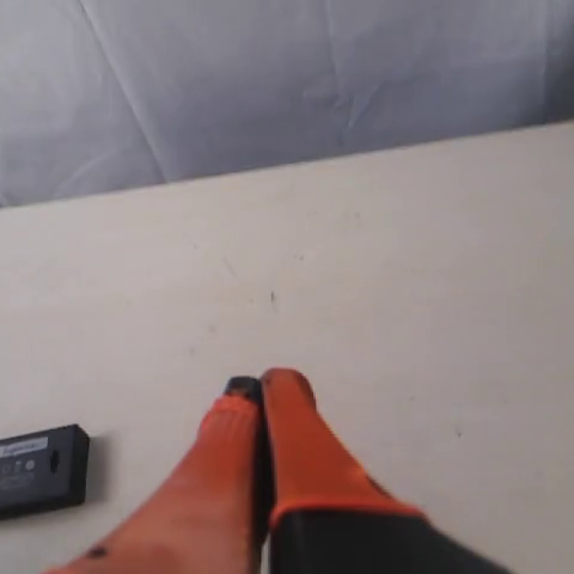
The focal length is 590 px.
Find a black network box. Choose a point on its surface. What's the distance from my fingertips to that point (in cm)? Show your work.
Where the fingertips would meet: at (265, 427), depth ~ 12.0 cm
Black network box: at (25, 472), depth ~ 42.3 cm
Ahead = object depth - fingertip depth = 42.3 - 12.0 = 30.3 cm
Right of the fingertips ~ -16.7 cm
Down from the fingertips ~ 11.7 cm
Total distance = sqrt(ahead**2 + right**2 + down**2) = sqrt(30.3**2 + (-16.7)**2 + 11.7**2) = 36.5 cm
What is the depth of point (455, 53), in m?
0.650
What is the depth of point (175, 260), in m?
0.578
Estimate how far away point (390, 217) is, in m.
0.556
